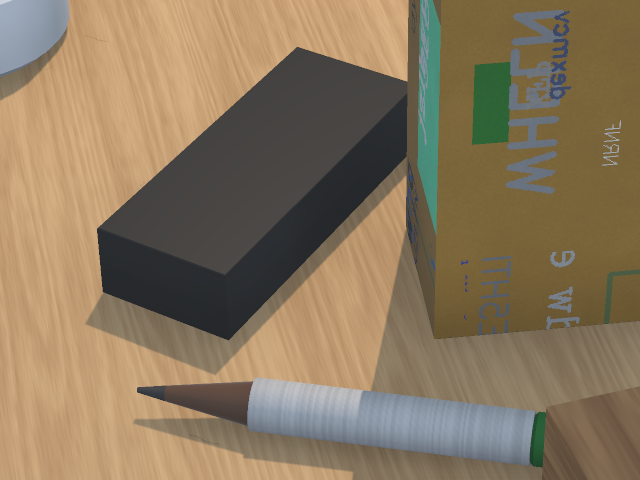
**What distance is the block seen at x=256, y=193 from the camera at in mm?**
697 mm.

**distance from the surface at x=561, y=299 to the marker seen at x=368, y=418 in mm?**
78 mm.

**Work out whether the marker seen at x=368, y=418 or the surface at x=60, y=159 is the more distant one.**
The surface at x=60, y=159.

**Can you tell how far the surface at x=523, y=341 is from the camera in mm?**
678 mm.

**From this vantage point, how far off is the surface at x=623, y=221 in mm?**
660 mm.

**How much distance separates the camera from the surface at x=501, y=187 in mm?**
647 mm.

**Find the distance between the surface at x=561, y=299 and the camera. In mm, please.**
675 mm.

